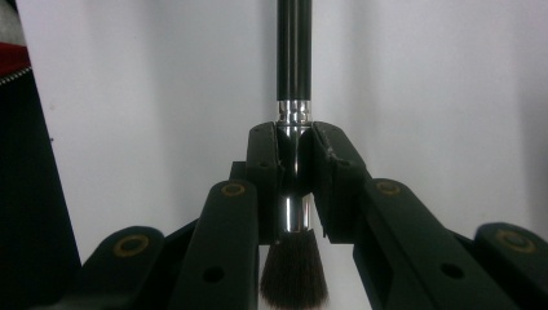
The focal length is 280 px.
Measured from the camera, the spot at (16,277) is 18 cm away.
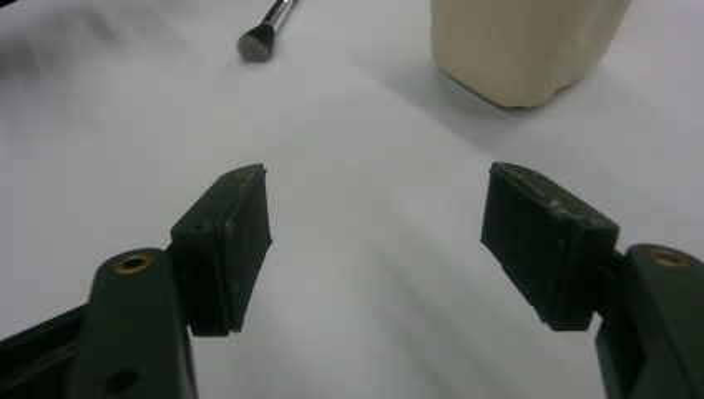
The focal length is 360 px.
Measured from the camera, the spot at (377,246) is 17 cm away.
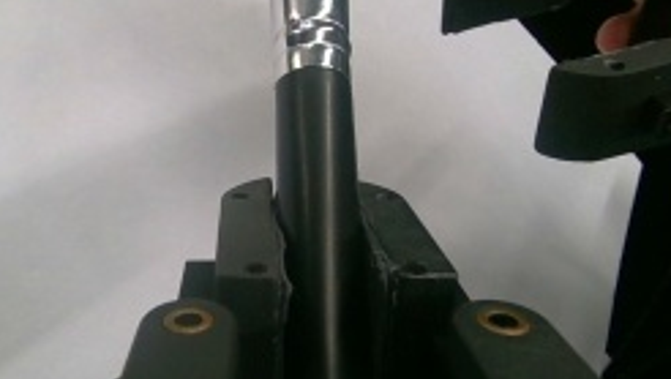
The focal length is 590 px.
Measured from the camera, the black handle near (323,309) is 7 cm away.
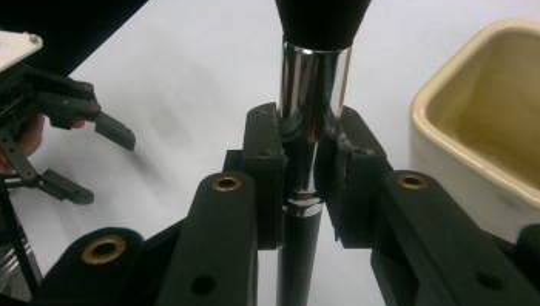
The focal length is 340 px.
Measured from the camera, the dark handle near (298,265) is 12 cm away.
